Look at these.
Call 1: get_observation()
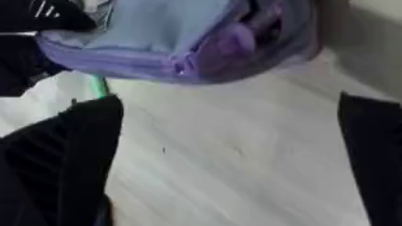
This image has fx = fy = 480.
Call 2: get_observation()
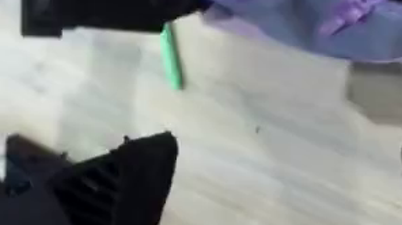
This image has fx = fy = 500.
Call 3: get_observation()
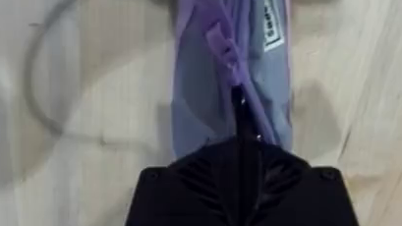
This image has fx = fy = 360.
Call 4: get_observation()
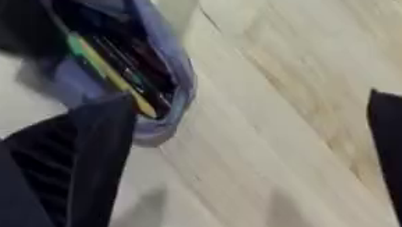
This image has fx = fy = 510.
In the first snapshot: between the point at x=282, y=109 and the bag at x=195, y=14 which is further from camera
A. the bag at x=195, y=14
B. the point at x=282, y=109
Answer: B
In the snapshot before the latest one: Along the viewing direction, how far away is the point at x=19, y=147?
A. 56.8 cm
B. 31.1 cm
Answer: B
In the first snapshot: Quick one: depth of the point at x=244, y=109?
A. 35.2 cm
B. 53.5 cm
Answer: A
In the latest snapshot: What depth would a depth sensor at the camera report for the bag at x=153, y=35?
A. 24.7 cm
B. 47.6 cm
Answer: B
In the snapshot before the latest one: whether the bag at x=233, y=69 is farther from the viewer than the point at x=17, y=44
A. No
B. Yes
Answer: A
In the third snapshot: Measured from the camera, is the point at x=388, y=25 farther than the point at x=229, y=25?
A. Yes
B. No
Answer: A
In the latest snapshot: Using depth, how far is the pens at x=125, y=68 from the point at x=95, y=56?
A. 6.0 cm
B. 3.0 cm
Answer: B
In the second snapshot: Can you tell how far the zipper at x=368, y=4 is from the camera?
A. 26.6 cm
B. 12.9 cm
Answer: A
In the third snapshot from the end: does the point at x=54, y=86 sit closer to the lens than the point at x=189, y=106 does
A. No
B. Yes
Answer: A
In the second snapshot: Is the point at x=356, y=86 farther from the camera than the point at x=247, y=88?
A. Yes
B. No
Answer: B
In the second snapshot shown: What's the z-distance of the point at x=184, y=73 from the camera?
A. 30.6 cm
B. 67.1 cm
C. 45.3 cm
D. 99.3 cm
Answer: C
